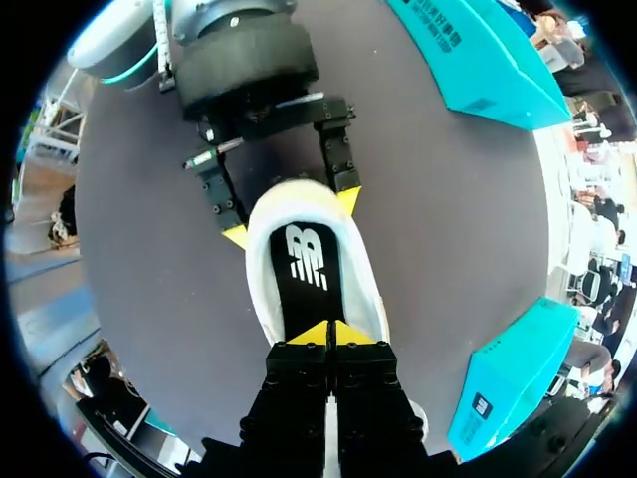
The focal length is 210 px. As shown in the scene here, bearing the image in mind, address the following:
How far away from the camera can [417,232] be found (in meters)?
0.236

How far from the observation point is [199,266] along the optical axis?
0.199m

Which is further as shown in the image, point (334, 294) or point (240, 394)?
point (240, 394)

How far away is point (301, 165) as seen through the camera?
0.207 m

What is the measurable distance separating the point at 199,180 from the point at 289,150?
0.345 ft

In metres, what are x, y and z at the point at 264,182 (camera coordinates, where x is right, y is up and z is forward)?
(-0.070, 0.065, 0.203)

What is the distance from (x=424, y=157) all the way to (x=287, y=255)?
20.1cm

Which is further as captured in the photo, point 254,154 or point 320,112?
point 254,154

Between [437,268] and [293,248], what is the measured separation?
0.186m

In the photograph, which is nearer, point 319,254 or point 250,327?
point 319,254

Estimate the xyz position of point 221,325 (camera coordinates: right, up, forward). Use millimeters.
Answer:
(-131, -94, 210)

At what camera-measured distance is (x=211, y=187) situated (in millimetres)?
135

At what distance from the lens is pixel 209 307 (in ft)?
0.674

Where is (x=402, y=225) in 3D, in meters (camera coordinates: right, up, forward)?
(0.081, 0.022, 0.232)

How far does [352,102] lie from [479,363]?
45.3 centimetres

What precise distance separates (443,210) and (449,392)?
1.159 ft

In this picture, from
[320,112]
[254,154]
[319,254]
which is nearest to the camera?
[320,112]

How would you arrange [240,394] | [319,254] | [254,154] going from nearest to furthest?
[319,254] → [254,154] → [240,394]

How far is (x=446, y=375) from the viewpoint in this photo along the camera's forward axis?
0.279 metres

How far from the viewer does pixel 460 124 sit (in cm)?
23.2

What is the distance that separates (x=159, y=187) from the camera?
7.08 inches

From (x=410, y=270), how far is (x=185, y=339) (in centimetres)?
30.2

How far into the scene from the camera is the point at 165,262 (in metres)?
0.191
